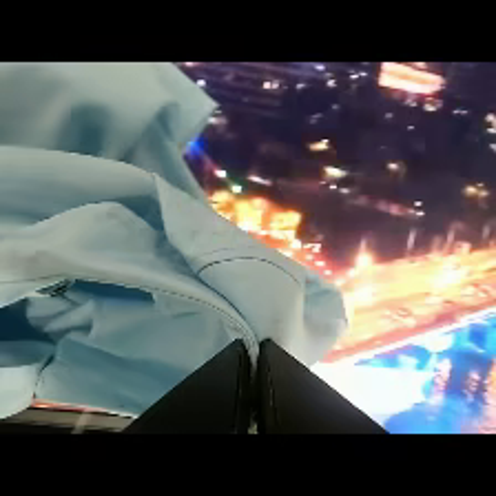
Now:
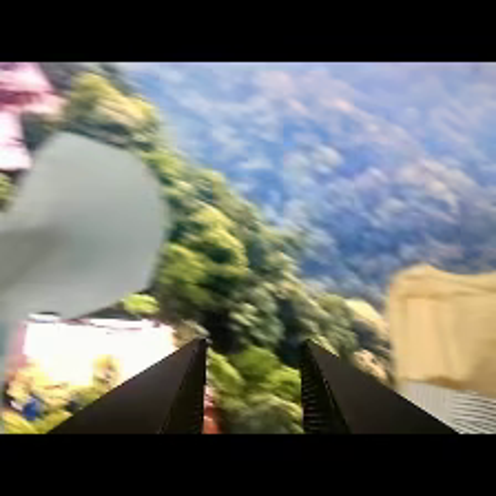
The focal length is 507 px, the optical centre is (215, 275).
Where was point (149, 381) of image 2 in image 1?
on the gripper
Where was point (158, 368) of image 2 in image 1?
on the gripper
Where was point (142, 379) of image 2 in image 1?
on the gripper
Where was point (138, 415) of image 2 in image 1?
on the gripper
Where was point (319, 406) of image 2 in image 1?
on the gripper
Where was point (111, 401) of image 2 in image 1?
on the gripper
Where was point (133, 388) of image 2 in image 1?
on the gripper
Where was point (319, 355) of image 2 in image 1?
on the gripper
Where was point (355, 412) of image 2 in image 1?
on the gripper
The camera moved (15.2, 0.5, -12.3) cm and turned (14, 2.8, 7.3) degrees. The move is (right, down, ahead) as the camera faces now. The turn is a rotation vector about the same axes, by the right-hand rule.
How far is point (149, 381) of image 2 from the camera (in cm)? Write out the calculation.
Match in image 1: it moves with the camera, so can't triangulate
Depth by eye: about 13.1 cm
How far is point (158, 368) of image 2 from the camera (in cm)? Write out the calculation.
Match in image 1: it moves with the camera, so can't triangulate
Depth by eye: about 14.0 cm
